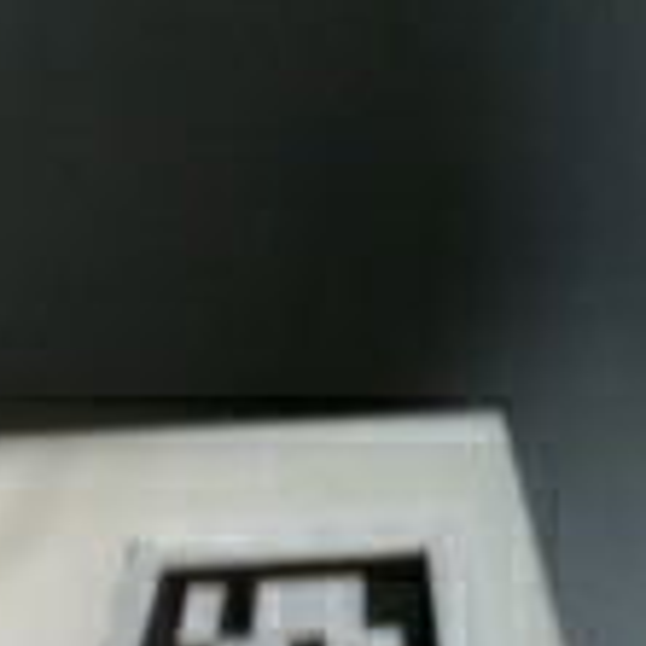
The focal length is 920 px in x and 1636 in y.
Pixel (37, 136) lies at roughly 9.8 cm from the camera.
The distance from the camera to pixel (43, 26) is 9.6 cm.
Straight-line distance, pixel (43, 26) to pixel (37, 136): 0.6 cm.
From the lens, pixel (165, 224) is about 9.9 cm away.
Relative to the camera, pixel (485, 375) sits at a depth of 10.0 cm.
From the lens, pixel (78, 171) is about 9.8 cm away.
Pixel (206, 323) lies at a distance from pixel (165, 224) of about 0.7 cm.
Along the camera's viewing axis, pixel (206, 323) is 10.0 cm out.
